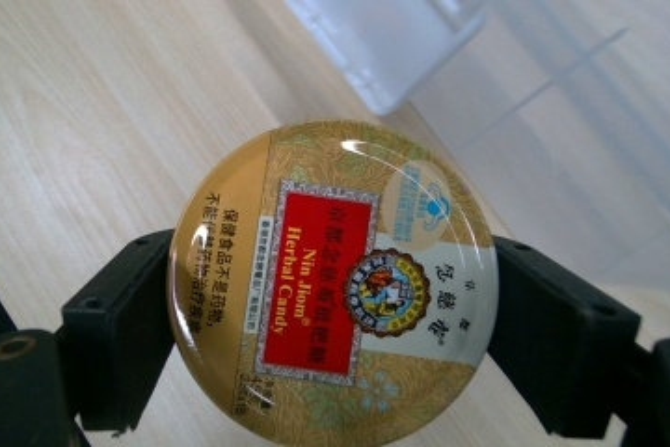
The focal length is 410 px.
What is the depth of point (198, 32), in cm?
21.7
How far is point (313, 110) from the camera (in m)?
0.21
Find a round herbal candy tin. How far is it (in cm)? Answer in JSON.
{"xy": [335, 274], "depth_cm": 7.2}
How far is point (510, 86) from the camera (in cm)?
21.1
